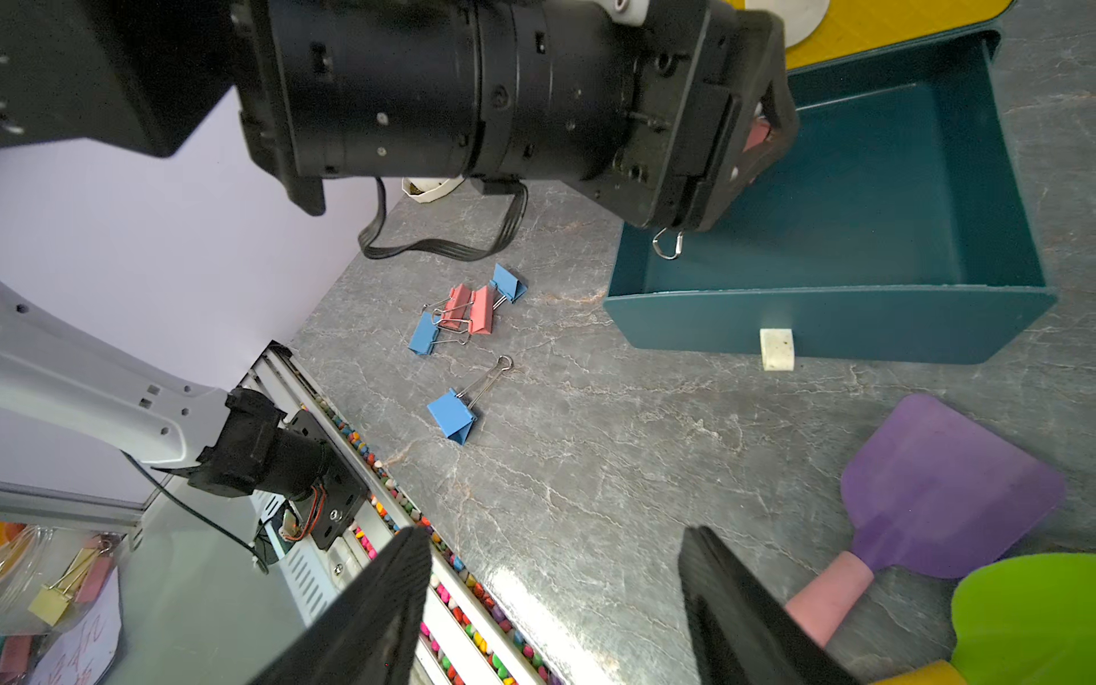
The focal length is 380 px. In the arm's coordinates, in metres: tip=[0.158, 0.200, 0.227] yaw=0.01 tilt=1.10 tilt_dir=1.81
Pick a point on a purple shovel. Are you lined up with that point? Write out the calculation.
Purple shovel: pixel (945, 493)
Where the gripper would land if lowered straight down: (684, 588)
Error right in the image ≈ 0.153 m
Error up in the image ≈ 0.040 m
Image right, in the arm's axes = (cos(yaw), sin(yaw)) = (cos(0.01), sin(0.01)) = (1.000, 0.010)
Image up, in the arm's axes = (-sin(yaw), cos(yaw)) = (-0.010, 1.000)
Move = error right × image right + error up × image up = 0.153 × (1.000, 0.010) + 0.040 × (-0.010, 1.000) = (0.153, 0.042) m
Goal = tip + move = (0.158, 0.200) + (0.153, 0.042) = (0.311, 0.242) m
Length of the move = √(0.153² + 0.042²) = 0.159 m
Lined up (within 0.02 m)? 0.159 ≥ 0.02, so no
